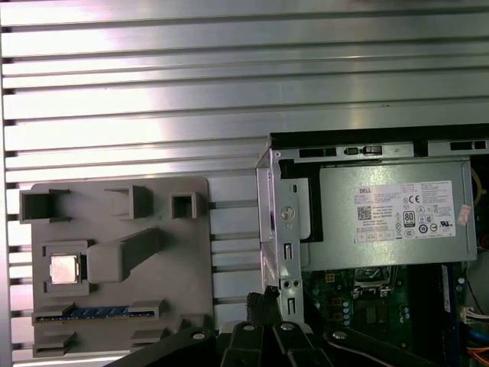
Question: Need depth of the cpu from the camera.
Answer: 35.7 centimetres

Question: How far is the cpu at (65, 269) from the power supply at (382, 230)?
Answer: 34.8 centimetres

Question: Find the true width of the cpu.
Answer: 3.3 centimetres

